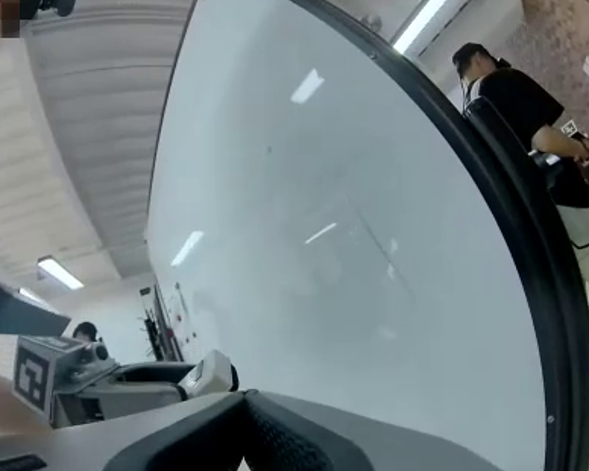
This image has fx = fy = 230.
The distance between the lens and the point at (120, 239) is 2.95 metres.
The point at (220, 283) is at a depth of 0.50 metres.
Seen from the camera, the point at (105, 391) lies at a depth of 0.13 metres.
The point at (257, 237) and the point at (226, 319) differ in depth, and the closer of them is the point at (257, 237).
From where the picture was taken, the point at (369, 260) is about 0.24 metres away.
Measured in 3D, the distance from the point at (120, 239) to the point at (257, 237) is 3.67 metres.
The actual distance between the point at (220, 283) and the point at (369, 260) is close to 0.37 metres.
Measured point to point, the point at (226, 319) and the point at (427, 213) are 0.47 metres apart.
